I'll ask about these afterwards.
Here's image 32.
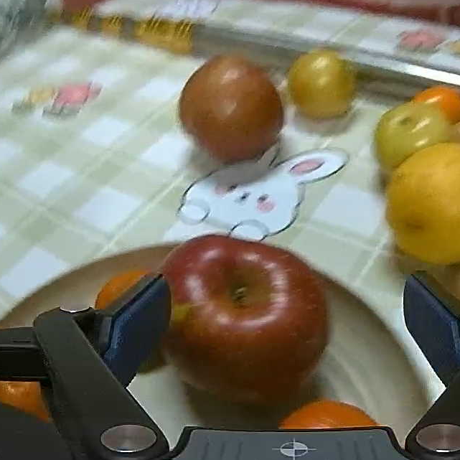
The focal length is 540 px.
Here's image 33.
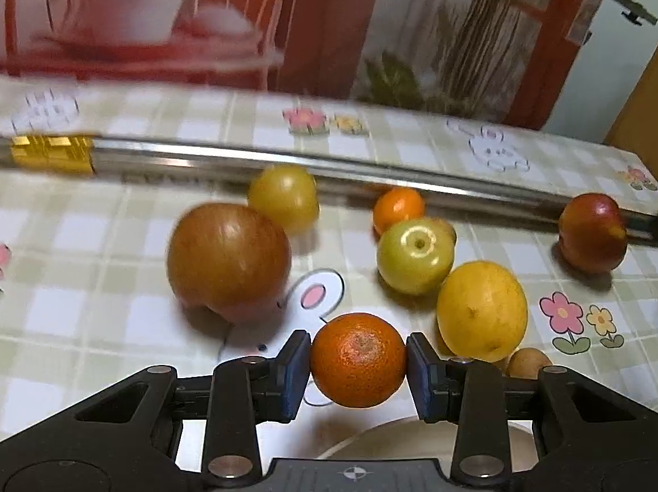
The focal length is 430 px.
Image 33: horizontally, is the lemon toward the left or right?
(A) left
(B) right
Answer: (B)
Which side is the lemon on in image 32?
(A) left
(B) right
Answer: (B)
